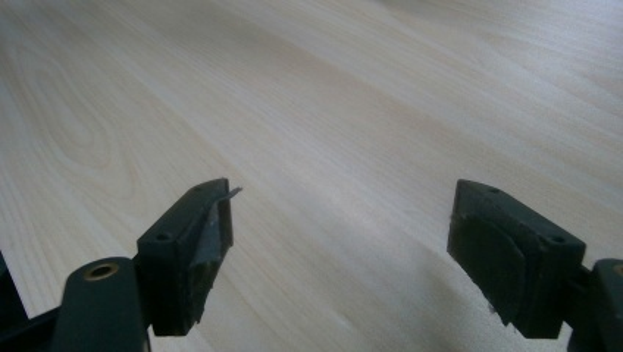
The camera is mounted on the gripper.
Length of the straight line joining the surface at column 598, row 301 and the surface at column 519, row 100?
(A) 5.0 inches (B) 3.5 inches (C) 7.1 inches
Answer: (A)
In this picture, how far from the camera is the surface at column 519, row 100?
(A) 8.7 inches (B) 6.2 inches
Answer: (B)
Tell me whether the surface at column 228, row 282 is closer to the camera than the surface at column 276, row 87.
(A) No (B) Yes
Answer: (B)
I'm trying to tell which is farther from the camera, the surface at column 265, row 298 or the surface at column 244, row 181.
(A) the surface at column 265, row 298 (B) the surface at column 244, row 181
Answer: (B)
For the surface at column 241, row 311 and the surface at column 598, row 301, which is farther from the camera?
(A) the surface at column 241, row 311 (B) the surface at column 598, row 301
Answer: (A)
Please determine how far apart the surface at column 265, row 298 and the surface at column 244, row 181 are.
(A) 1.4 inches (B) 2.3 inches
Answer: (B)
